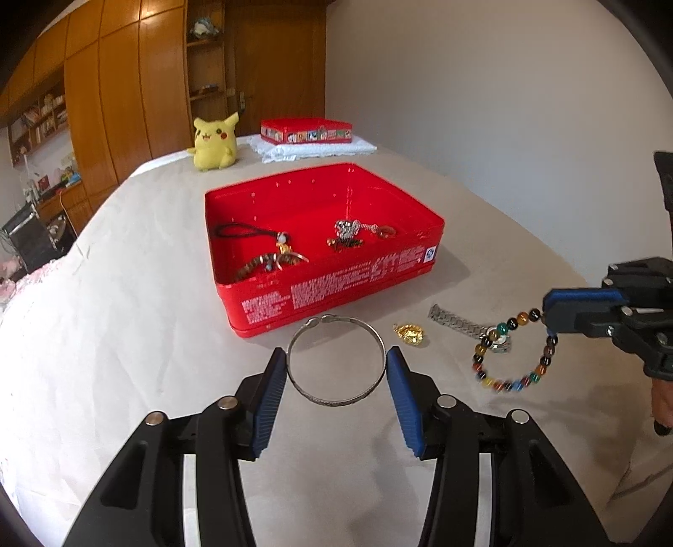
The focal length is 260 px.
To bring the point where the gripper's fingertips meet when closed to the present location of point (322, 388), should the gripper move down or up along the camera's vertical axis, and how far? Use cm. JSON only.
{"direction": "down", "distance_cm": 4.8}

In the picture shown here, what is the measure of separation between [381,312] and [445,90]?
1.341 metres

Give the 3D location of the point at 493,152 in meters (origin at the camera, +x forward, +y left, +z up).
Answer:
(0.880, -0.698, 0.596)

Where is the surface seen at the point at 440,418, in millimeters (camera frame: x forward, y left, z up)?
(71, -34, -42)

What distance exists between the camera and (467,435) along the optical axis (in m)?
0.058

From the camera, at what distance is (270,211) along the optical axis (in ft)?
1.293

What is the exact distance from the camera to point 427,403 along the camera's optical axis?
0.256ft

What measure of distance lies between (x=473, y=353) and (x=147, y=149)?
2.321m

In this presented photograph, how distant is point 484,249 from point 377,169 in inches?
14.19

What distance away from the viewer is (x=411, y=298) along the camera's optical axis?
27.3 cm

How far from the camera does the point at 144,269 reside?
0.297m

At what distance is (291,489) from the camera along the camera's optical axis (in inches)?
5.35

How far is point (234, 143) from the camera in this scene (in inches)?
23.20

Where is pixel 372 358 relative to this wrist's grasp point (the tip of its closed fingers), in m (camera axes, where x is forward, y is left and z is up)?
(0.088, -0.032, -0.029)

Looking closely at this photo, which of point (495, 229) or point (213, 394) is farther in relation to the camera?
point (495, 229)

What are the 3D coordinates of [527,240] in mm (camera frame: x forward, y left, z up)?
(387, -364, 86)

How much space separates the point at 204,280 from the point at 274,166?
0.430 meters

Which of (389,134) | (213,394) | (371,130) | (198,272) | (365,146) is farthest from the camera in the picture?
(371,130)

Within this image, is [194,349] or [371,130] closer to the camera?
[194,349]

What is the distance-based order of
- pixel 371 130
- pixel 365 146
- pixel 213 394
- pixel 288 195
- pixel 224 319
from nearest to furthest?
pixel 213 394 → pixel 224 319 → pixel 288 195 → pixel 365 146 → pixel 371 130

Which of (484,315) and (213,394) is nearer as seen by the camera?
(213,394)

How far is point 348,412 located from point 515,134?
1.160 metres

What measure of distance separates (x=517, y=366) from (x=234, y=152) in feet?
2.483

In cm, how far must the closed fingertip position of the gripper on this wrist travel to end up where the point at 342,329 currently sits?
11.2

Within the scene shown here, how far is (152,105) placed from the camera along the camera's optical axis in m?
1.201

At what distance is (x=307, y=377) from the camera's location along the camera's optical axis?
0.205 metres

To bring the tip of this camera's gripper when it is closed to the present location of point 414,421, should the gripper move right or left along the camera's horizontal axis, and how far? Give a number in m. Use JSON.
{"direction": "right", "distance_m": 0.026}
